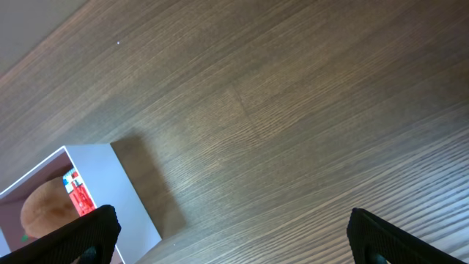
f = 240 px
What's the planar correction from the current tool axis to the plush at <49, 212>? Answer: Left by 26.8 cm, down by 17.9 cm
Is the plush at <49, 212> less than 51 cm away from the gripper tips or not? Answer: Yes
